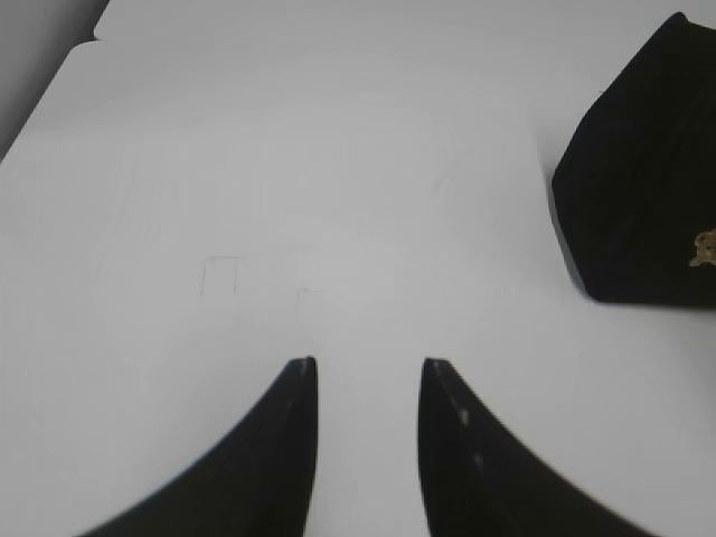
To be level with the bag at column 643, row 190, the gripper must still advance 9.5 inches.
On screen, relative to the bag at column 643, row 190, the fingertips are lower.
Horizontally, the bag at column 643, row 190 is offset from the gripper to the right.
